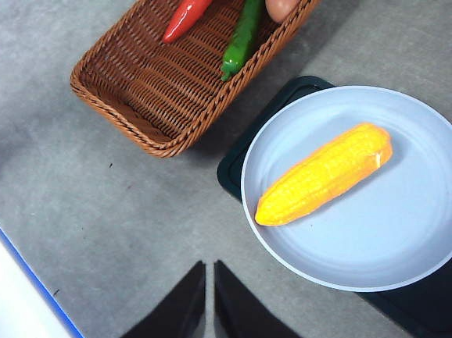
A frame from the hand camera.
Taking its longest dimension, the orange-yellow corn measures about 5 inches.
Seen from the camera, the red-orange carrot lies at a depth of 17 inches.
From the brown wicker basket at (156, 94) to the light-blue plate at (389, 250) it is 12 inches.
The range from the camera to the flat black tray is 12 inches.
